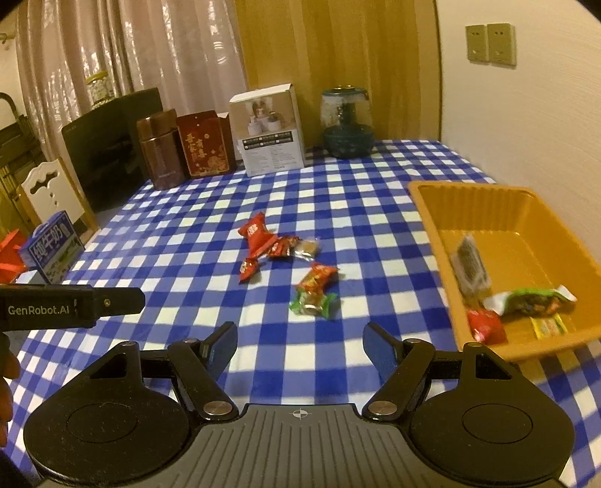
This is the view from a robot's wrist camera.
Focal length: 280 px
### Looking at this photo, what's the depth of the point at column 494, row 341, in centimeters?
Looks like 19.0 cm.

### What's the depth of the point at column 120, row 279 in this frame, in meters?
It's roughly 0.374 m from the lens.

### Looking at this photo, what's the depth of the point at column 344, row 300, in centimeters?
Close to 29.3 cm.

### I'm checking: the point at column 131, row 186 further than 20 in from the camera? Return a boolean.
true

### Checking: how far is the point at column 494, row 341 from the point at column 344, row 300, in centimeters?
Around 16.0 cm.

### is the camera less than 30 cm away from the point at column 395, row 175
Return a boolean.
false

